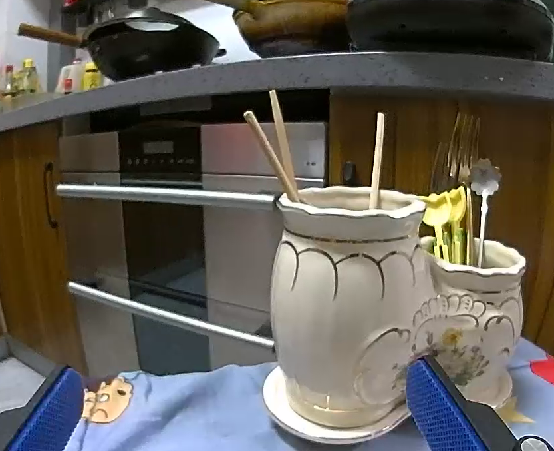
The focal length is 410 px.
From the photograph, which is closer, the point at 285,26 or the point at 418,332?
the point at 418,332

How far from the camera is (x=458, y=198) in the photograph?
0.922ft

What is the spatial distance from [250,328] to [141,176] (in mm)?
317

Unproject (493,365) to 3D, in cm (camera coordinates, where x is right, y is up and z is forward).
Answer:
(13.8, -8.4, 22.0)

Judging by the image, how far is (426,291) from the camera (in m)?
0.214

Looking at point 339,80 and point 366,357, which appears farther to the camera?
point 339,80

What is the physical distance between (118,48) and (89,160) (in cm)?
34.3

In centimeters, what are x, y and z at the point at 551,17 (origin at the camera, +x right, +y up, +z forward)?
(33.6, 25.6, 36.8)

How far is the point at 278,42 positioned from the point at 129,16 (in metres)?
0.417

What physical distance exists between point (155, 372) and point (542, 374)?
2.303 ft

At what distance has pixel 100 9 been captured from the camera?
4.282 ft

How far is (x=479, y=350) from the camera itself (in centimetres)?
21.6

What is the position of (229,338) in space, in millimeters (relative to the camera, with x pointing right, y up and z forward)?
(-72, -173, 608)

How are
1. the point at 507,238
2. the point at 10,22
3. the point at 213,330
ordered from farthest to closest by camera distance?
1. the point at 10,22
2. the point at 213,330
3. the point at 507,238

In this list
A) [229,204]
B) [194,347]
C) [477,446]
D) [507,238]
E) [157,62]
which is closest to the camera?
[477,446]

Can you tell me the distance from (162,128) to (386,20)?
391 millimetres

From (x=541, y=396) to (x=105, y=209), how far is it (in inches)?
29.28

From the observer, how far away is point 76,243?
2.633 ft

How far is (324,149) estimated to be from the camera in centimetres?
52.9

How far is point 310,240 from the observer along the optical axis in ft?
0.686

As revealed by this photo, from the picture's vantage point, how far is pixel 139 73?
0.968 metres

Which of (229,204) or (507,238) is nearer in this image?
(507,238)

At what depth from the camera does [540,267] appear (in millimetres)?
428
